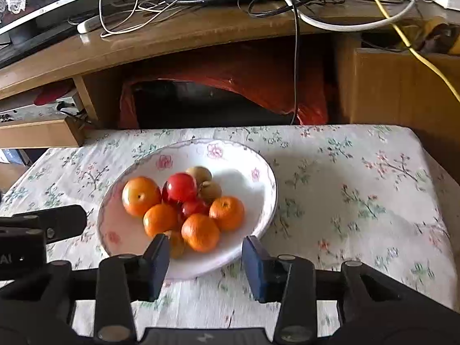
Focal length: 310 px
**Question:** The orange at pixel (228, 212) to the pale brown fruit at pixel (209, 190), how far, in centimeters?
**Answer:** 3.9 cm

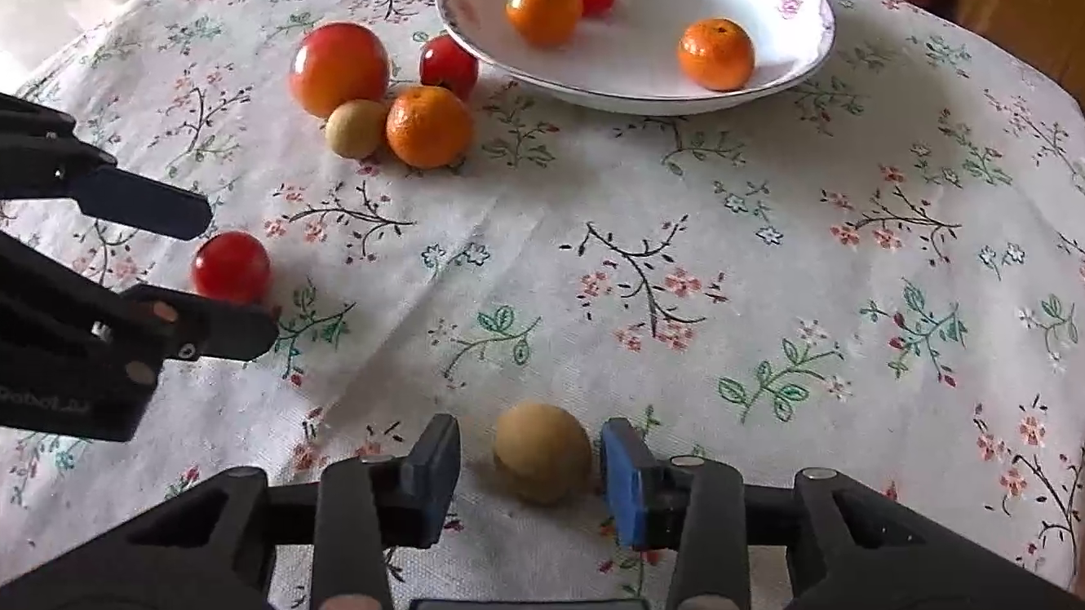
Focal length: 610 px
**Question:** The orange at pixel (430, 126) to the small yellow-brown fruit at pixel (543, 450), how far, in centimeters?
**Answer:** 12.9 cm

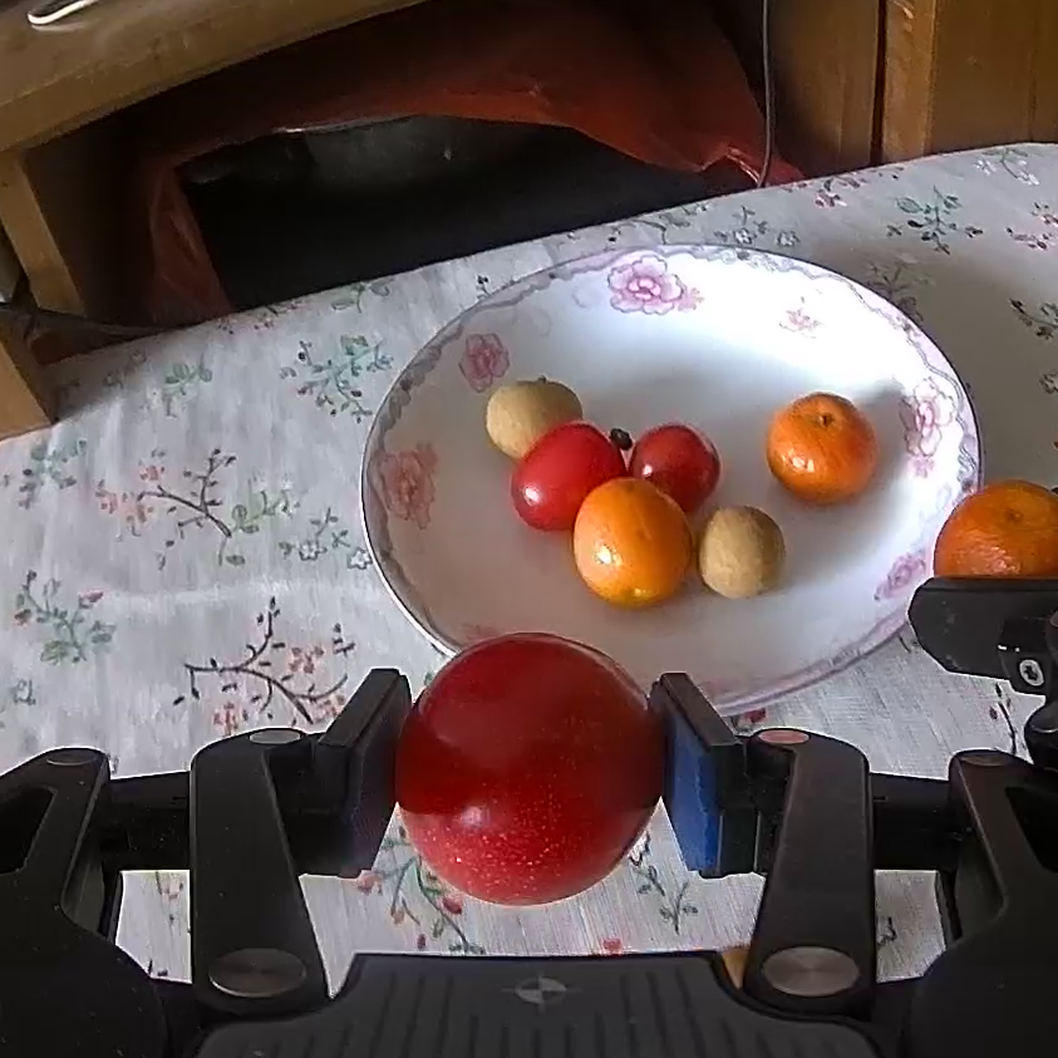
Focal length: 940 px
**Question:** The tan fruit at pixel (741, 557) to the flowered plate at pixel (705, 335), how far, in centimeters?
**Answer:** 10.9 cm

